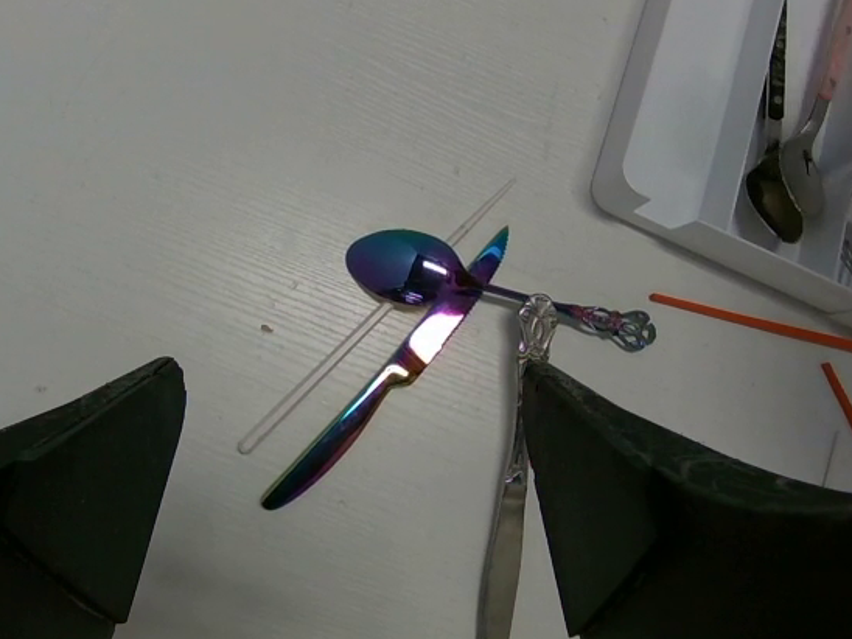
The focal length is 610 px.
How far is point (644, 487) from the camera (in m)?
0.081
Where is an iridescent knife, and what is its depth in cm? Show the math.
Location: (454, 305)
Edge pixels: (276, 509), (505, 251)
Size in pixels = √((505 − 276)² + (509 − 251)²) = 345 px
Real size ≈ 20.2 cm
Distance from the camera = focal length × real size ÷ size in pixels = 610 × 20.2 ÷ 345 = 35.7 cm
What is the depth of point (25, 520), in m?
0.083
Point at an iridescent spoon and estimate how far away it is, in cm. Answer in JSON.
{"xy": [403, 266], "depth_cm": 35.2}
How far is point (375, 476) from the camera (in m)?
0.342
